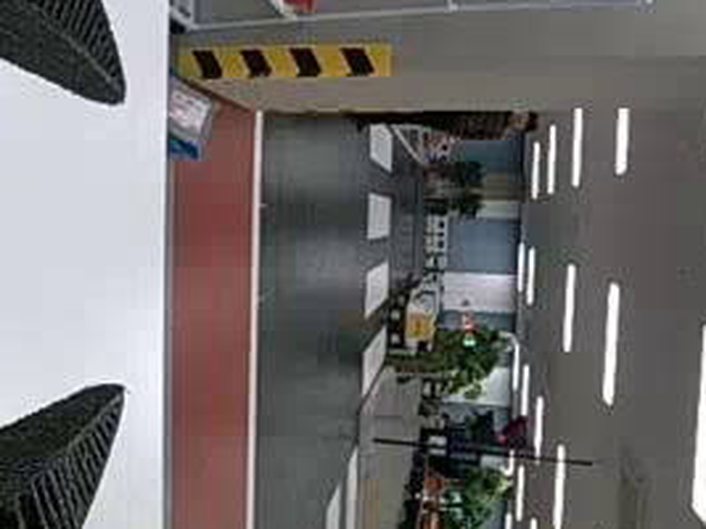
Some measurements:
- Of the surface at (117, 279) and the surface at (281, 458), which has the smaller depth?
= surface at (117, 279)
- Work out how far the surface at (453, 371) is from the camera's viewpoint. Report lengths in cm. Number only.
= 893
- So how far away from us is the surface at (360, 294) in this picture (cm)? Number only.
= 641
- farther from camera: the surface at (691, 146) or the surface at (347, 411)?
= surface at (347, 411)
- Distance of the surface at (456, 104) from the lens (cm)? Number only.
= 250
- What's the straight distance from the surface at (456, 104) over to the surface at (117, 279) (cm)? Number only.
= 226
- Not the pixel distance, the real one: how far is the surface at (453, 371) from the surface at (691, 146) (cm)? Number only.
= 546
